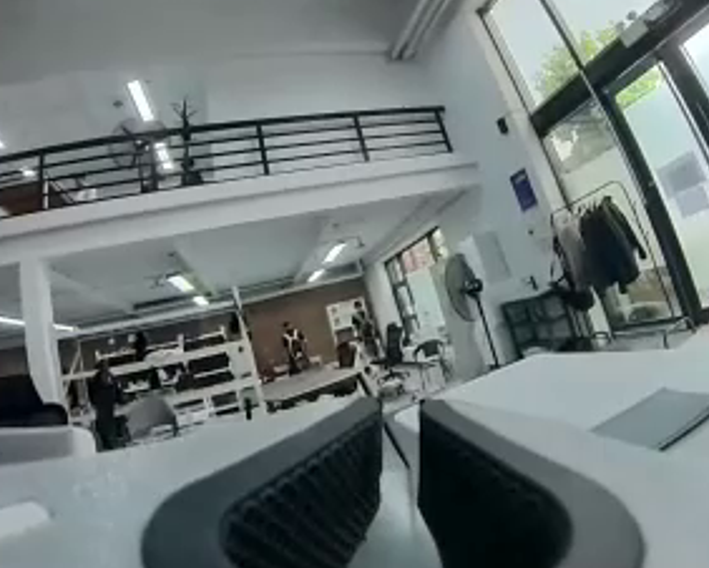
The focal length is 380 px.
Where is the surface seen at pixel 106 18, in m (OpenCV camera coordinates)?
(-3.559, -3.458, 4.018)

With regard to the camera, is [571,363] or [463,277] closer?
[571,363]

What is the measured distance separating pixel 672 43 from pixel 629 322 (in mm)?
2838

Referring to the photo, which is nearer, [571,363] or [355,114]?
[571,363]

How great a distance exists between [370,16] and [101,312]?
711.2 cm

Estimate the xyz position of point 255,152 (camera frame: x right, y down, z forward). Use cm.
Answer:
(-126.7, -161.2, 451.3)

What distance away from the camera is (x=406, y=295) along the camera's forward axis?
7.114 meters

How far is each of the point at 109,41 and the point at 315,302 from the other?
5.577 m

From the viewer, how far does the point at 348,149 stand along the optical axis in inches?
188.78

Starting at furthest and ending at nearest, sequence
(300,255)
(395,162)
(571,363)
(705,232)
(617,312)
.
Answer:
(300,255) → (395,162) → (617,312) → (705,232) → (571,363)

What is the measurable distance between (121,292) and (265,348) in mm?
2777

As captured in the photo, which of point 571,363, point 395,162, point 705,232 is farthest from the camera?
point 395,162

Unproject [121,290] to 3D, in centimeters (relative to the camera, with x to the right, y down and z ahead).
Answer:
(-409.3, 22.1, 633.8)

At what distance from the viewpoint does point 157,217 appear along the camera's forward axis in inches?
150.13

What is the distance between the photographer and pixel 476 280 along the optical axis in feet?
14.201

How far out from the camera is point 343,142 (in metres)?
4.744

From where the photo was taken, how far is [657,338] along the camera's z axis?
9.738 feet

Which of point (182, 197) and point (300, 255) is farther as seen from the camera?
point (300, 255)

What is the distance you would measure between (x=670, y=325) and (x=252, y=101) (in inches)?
216.11

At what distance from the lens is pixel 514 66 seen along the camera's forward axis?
397.8cm

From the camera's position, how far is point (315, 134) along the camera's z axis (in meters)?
4.690

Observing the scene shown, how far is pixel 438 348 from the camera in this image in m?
6.263

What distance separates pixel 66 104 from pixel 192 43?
7.408 ft
